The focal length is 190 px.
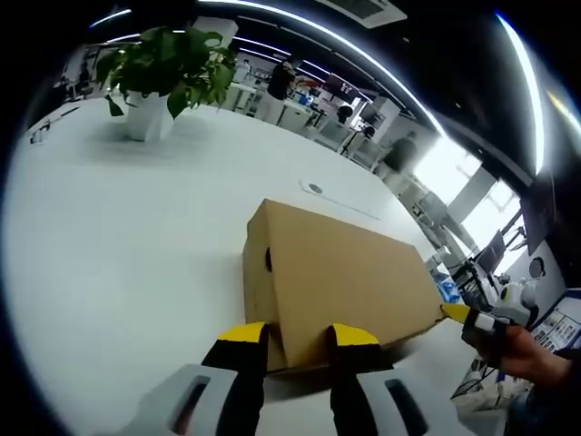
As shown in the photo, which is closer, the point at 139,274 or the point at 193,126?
the point at 139,274

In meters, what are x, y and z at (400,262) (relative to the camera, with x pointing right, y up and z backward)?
(0.129, -0.034, -0.218)

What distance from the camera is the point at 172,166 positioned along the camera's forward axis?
0.289 metres

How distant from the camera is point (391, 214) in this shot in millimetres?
703

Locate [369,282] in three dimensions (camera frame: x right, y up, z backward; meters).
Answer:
(0.065, -0.042, -0.163)

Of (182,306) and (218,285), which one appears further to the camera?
(218,285)

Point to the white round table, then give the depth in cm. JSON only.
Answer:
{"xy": [137, 236], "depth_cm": 17.5}

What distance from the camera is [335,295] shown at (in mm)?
136

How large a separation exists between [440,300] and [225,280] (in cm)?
30.3

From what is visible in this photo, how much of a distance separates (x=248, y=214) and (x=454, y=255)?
2.235m

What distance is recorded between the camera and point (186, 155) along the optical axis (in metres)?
0.333

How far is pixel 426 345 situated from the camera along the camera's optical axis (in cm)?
27.8

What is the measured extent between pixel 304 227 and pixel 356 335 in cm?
10.3

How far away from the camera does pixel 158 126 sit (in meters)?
0.297

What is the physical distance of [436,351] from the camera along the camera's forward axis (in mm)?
276

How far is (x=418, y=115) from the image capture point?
145.51 inches

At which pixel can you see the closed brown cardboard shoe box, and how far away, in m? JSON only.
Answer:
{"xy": [340, 282], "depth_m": 0.147}

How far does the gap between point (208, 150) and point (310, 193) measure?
10.91 inches

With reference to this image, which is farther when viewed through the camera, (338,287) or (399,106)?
(399,106)
